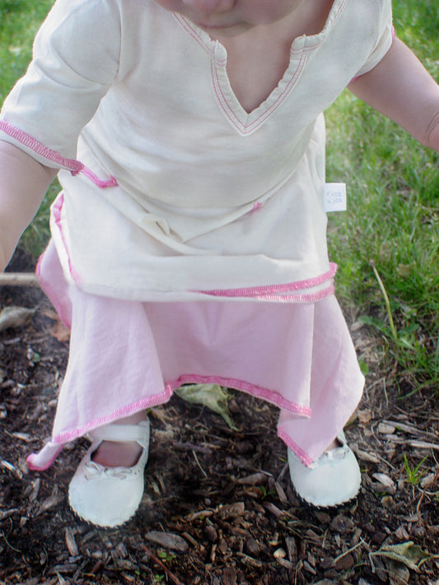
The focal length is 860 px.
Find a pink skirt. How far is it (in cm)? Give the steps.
Position in the image: (201, 354)
Opposite edges: (70, 351), (359, 371)
Span in the image = sqrt((359 - 70)**2 + (371 - 351)**2) = 290 px
True span ~ 24.5 cm
Distance from the camera = focal length * true span / span in the image = 860 * 24.5 / 290 = 72.7 cm
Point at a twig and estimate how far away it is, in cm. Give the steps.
Position in the image: (386, 304)
Opposite edges: (372, 262), (397, 342)
Span in the image = sqrt((397 - 372)**2 + (342 - 262)**2) = 84 px
True span ~ 8.3 cm
Distance from the camera = focal length * true span / span in the image = 860 * 8.3 / 84 = 85.0 cm
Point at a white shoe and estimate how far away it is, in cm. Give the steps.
Position in the image: (109, 482)
Opposite edges: (92, 522), (142, 420)
Span in the image = sqrt((142 - 92)**2 + (522 - 420)**2) = 114 px
True span ~ 9.8 cm
Distance from the camera = focal length * true span / span in the image = 860 * 9.8 / 114 = 73.9 cm
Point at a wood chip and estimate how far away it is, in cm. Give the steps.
Position in the image: (167, 540)
Opposite edges: (146, 534), (188, 546)
Span in the image = sqrt((188 - 146)**2 + (546 - 534)**2) = 44 px
True span ~ 3.7 cm
Distance from the camera = focal length * true span / span in the image = 860 * 3.7 / 44 = 72.3 cm
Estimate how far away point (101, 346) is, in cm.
69.7
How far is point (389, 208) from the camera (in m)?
0.97
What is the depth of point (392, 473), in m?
0.78
